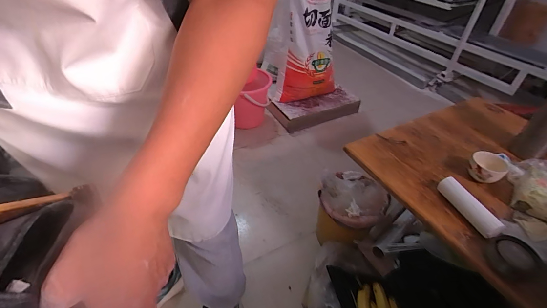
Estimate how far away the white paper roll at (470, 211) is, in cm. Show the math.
Edges: (440, 181), (498, 234)
Real span ≈ 15.9 cm
Span in the image = √((498 - 440)² + (234 - 181)²) = 79 px
Focal length ≈ 280 px
Distance = focal length · real span / span in the image = 280 · 15.9 / 79 = 56.4 cm
